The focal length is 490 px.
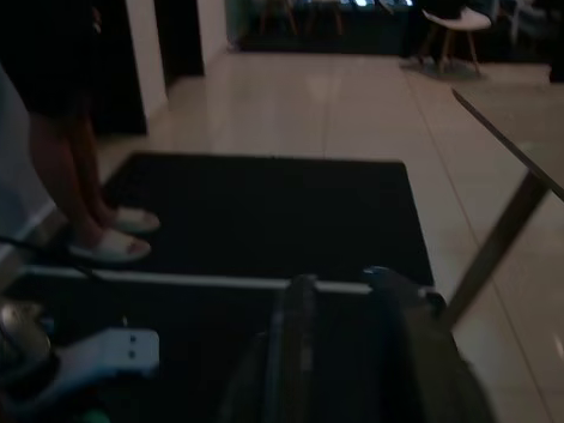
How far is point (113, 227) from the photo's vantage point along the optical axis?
159.3cm

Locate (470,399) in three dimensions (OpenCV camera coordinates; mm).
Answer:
(27, 27, 69)

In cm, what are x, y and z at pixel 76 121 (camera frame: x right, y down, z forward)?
(-58.3, -25.6, 139.2)

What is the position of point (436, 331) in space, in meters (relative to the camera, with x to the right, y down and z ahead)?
(0.026, 0.020, 0.080)

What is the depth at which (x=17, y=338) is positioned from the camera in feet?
1.380

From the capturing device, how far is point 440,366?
7.2 centimetres

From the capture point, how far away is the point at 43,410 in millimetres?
455

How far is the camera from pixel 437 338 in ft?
0.257

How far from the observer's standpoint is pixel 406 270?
1.432 meters

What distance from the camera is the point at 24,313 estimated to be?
1.433 ft

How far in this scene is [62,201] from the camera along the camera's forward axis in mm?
1430

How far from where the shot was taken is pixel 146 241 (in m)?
1.540
